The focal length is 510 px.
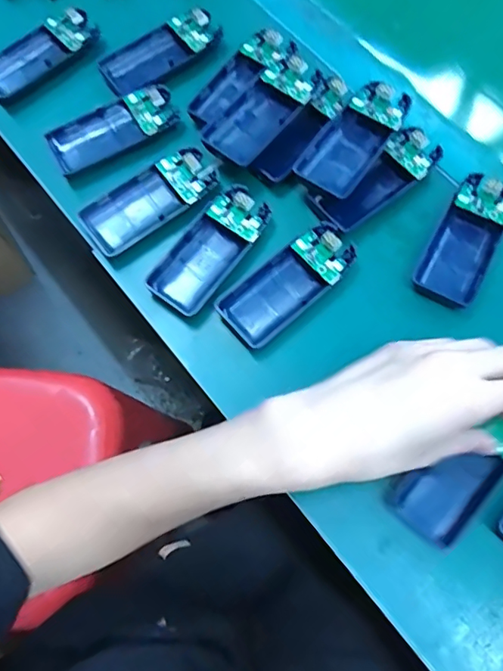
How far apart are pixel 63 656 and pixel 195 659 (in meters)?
0.100

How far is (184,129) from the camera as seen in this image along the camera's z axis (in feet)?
1.394

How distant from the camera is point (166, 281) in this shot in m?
0.367

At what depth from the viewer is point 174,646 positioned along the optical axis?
0.393m

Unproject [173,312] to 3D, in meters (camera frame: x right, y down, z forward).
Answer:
(-0.056, -0.016, 0.370)

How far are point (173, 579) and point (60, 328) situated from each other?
32.86 inches

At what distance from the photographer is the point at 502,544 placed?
0.300 metres

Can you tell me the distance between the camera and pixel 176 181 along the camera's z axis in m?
0.385

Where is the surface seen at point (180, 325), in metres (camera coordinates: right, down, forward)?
(-0.051, -0.007, 0.368)

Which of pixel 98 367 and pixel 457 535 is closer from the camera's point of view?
pixel 457 535

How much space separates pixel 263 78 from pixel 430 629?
1.311ft

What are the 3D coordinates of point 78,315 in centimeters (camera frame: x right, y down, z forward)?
(-39.2, -4.5, 116.5)

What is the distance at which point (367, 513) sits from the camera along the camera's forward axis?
0.315 m

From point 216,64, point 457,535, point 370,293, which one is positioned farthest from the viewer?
point 216,64

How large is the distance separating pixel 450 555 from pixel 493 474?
0.056m

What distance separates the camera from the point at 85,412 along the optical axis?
0.633 metres

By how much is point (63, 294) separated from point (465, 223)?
986mm

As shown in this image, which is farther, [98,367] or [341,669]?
[98,367]

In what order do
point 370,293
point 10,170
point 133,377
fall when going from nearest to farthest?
1. point 370,293
2. point 133,377
3. point 10,170

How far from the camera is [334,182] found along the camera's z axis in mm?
385

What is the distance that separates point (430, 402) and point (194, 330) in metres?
0.177

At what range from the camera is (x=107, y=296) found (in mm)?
1144

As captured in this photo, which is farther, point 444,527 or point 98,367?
point 98,367
